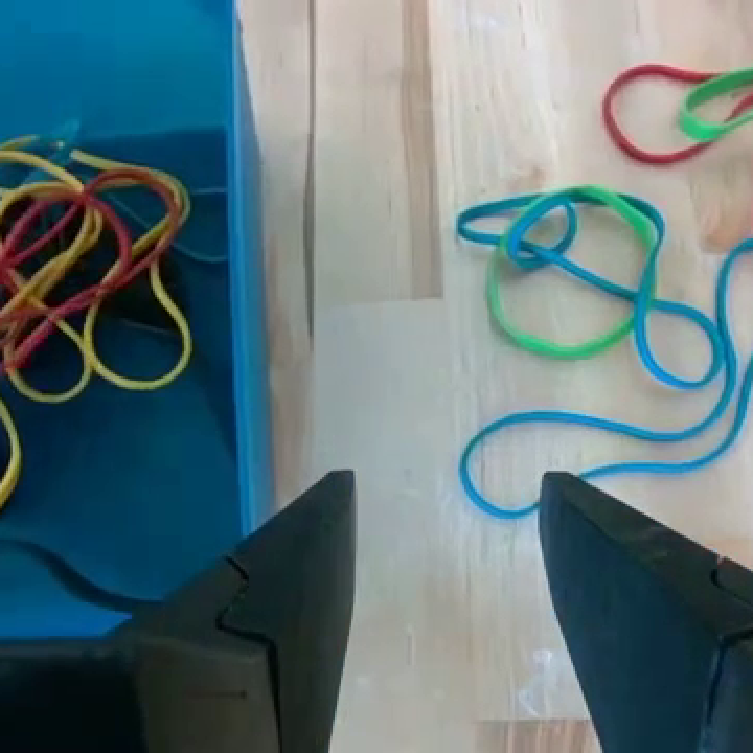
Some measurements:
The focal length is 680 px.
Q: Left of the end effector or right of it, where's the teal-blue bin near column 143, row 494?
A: left
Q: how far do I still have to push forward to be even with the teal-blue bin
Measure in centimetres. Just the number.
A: 8.6
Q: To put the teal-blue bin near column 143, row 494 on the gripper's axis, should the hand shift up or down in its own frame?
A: down
